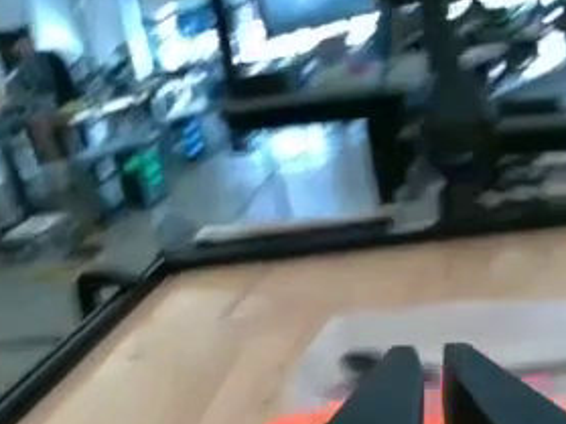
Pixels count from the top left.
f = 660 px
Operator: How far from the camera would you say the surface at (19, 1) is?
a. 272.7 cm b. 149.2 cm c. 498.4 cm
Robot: c
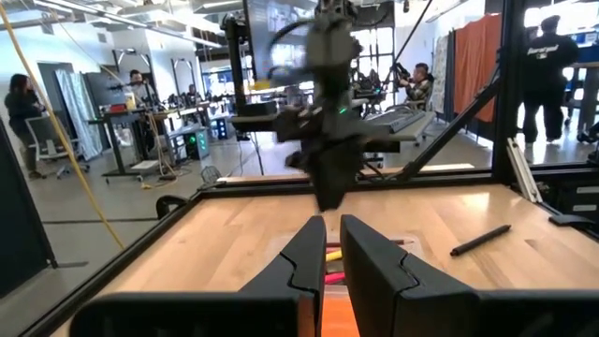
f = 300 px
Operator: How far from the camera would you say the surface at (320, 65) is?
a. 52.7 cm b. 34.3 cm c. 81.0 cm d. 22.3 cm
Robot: b
